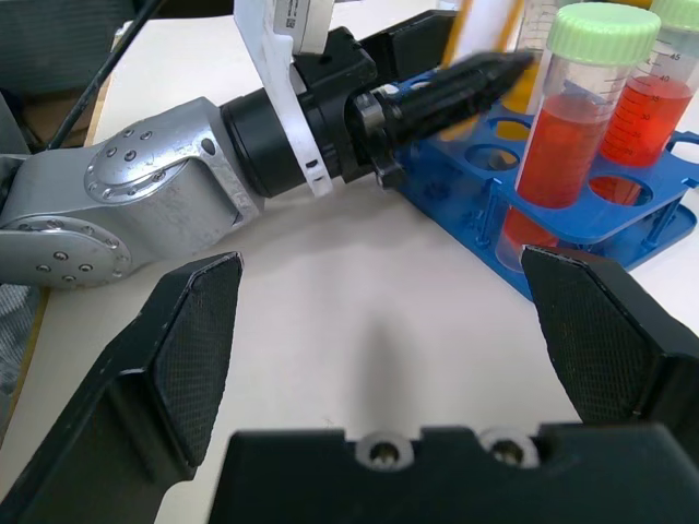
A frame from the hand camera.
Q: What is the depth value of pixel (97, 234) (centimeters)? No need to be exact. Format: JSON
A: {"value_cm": 19}
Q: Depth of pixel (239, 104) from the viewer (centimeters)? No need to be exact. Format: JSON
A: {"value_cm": 19}
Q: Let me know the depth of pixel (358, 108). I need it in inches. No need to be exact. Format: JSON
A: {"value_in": 7}
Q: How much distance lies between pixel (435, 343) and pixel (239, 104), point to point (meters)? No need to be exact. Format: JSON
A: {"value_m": 0.14}
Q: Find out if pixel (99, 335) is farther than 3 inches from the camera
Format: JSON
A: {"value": true}
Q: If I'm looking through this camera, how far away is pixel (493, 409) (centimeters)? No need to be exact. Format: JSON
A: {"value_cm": 16}
